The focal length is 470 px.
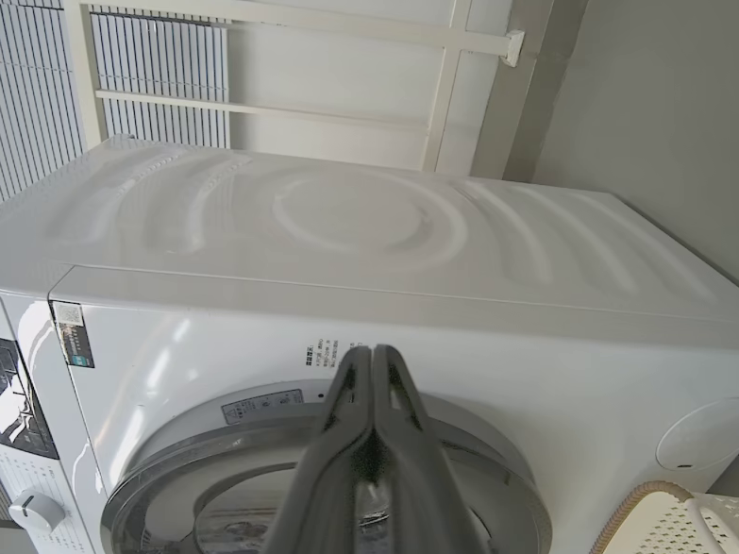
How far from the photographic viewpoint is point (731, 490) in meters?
0.526

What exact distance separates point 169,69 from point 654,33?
1151mm

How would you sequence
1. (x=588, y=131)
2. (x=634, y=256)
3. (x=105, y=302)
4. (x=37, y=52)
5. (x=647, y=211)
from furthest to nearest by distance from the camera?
(x=37, y=52) → (x=588, y=131) → (x=647, y=211) → (x=634, y=256) → (x=105, y=302)

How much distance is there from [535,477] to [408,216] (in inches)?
13.68

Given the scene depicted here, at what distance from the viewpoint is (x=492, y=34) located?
3.953ft

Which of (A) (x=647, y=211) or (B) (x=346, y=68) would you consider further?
(B) (x=346, y=68)

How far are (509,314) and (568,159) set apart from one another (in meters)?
0.751

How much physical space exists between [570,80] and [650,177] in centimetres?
40.9

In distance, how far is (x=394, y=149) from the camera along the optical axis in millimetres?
1394

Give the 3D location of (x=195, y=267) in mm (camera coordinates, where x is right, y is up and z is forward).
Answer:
(-161, 8, 428)

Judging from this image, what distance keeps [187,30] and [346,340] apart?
1.214 meters

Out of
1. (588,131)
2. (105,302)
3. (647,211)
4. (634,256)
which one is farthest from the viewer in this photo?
(588,131)

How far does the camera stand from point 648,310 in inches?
17.82

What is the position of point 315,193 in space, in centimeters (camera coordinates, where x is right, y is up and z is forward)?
(-7.4, 11.1, 64.4)

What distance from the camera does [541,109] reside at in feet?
3.719

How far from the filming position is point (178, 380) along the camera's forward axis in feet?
1.355

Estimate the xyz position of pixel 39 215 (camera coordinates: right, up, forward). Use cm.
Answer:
(-35.0, 6.5, 48.6)

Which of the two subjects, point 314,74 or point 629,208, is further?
point 314,74

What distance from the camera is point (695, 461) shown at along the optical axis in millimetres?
494

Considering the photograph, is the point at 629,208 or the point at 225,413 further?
the point at 629,208

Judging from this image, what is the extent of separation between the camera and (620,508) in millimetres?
526

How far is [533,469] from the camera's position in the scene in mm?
488

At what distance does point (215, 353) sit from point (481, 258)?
0.984ft
